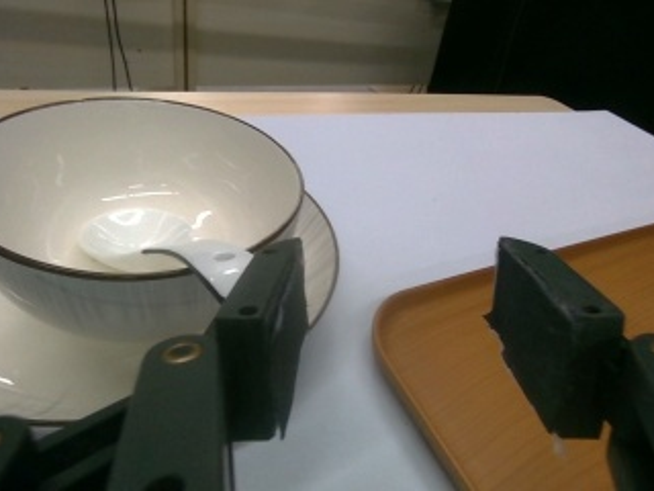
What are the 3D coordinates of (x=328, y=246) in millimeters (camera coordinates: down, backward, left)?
(1, -220, -1)

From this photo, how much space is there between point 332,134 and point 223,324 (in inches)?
12.96

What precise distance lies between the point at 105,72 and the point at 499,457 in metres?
1.375

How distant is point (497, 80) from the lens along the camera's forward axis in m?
1.464

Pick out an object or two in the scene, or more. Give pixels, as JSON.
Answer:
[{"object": "white spoon", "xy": [170, 246]}]

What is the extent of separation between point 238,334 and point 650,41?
4.980 ft

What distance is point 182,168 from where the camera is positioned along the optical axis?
0.213 metres

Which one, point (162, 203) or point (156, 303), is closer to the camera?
point (156, 303)

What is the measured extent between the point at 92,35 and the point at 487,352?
1.313 m

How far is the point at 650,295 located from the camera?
0.915ft

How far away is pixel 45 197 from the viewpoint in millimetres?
181

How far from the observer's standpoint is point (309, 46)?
1.530 metres

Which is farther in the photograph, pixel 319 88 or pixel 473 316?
pixel 319 88

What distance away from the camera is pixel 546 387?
0.255 feet

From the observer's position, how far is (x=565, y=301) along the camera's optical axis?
0.241 feet

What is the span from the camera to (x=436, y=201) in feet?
1.081

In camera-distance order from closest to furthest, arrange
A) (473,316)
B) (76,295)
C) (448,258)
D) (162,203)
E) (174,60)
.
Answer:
(76,295)
(162,203)
(473,316)
(448,258)
(174,60)

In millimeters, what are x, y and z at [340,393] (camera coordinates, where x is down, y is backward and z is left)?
(63, -190, -6)
